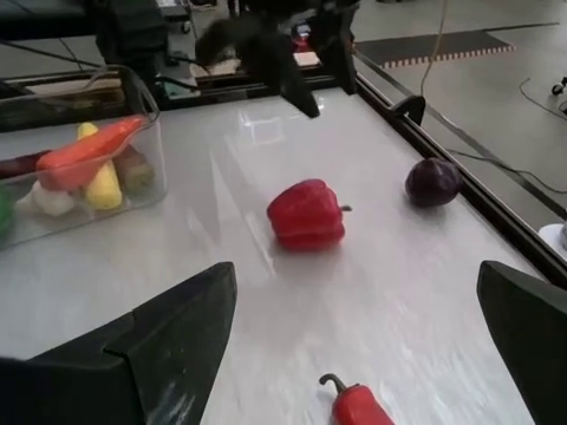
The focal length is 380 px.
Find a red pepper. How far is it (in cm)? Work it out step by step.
Position in the image: (306, 213)
Edge pixels: (282, 193), (334, 245)
Apparent size = √((334 − 282)² + (245 − 193)²) = 74 px
Physical size ≈ 8.0 cm
Depth = focal length × physical size / apparent size = 380 × 8.0 / 74 = 41.1 cm
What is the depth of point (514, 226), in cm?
46.6
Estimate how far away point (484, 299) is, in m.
0.104
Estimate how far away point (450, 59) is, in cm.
347.0
